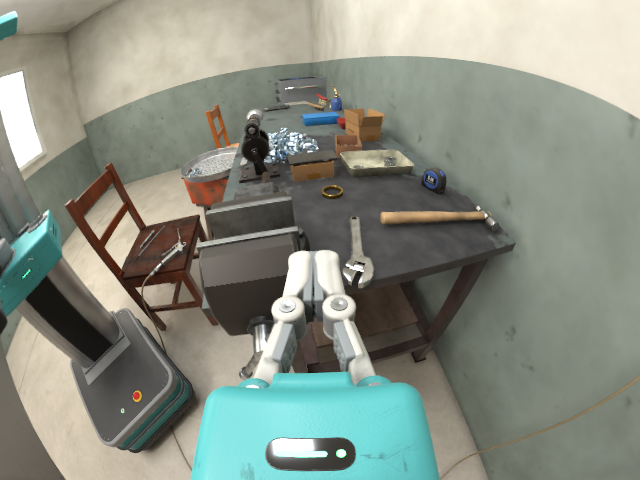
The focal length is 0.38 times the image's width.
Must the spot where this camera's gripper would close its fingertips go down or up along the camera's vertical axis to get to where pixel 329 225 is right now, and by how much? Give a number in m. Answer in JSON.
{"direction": "up", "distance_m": 0.050}

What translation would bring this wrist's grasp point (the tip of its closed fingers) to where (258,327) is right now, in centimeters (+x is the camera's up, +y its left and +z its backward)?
(-8.7, 7.0, -15.5)

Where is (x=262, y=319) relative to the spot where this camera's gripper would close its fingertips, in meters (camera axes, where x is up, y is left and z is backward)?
(-0.076, 0.065, -0.155)

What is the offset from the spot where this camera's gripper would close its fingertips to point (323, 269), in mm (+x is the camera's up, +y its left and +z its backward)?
(4, -4, 9)

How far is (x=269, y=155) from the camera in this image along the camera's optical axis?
2.808 feet

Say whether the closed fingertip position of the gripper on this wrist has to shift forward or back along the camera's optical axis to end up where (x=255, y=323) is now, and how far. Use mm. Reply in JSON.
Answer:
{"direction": "forward", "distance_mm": 154}

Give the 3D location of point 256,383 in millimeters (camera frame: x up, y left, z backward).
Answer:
(-44, 19, -64)

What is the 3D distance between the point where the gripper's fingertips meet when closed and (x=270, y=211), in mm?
239

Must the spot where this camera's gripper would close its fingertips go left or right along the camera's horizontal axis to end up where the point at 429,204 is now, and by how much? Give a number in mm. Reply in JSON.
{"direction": "right", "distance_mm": 296}

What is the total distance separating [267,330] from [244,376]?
0.113 m

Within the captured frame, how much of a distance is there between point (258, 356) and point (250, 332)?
37 millimetres

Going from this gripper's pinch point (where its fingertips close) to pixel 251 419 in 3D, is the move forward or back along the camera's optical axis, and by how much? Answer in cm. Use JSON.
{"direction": "back", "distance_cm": 7.4}

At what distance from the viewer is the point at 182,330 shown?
1138mm

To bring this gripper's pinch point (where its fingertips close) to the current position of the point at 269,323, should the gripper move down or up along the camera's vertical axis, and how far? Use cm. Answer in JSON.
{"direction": "down", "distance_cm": 8.2}

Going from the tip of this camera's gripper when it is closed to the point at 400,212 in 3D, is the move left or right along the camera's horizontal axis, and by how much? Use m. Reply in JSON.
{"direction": "right", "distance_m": 0.188}

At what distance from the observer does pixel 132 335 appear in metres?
0.810

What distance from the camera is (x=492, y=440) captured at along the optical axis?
53.2 cm

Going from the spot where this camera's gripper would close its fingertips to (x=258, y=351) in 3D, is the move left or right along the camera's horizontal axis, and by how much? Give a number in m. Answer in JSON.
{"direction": "left", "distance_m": 0.066}

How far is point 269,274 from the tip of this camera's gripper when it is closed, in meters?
0.148

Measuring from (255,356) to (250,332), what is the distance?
0.120ft
